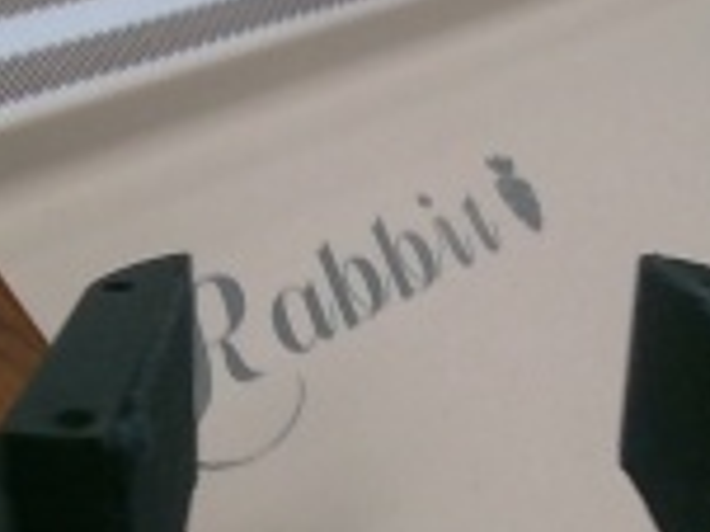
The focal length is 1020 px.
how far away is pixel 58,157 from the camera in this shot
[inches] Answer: ~6.9 in
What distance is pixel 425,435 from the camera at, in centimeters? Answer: ~16.4 cm
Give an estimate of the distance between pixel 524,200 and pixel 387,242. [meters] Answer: ~0.035 m
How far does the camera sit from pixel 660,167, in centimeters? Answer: ~23.0 cm
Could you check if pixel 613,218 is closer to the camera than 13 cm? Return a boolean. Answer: false
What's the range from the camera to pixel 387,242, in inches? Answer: ~7.5 in
